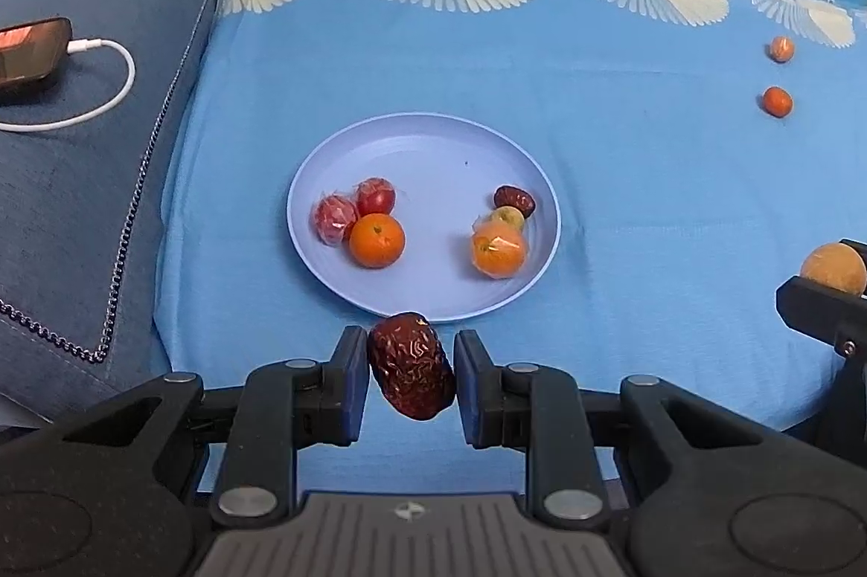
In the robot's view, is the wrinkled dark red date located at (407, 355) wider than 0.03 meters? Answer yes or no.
No.
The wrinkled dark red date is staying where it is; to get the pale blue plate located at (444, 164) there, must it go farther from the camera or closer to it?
closer
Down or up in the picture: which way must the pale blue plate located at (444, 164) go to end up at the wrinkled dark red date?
down
